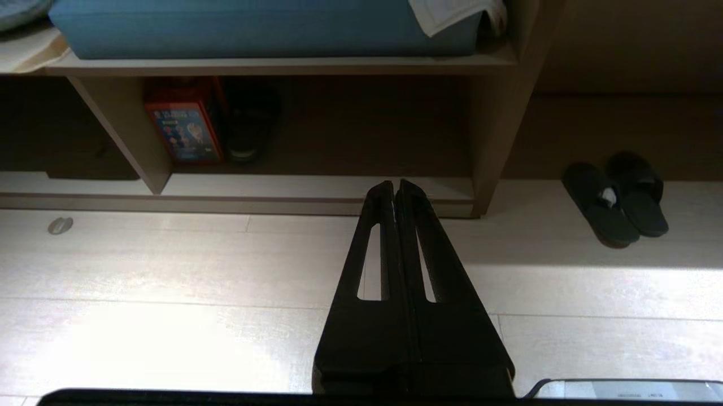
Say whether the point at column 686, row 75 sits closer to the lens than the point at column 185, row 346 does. no
